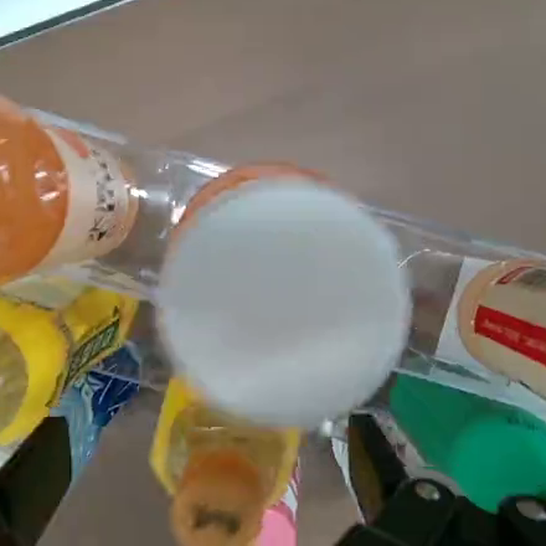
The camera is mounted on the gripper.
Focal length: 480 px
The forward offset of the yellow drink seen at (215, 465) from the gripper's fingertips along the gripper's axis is 1.0 cm.
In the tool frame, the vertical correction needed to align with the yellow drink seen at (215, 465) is 2.2 cm down.
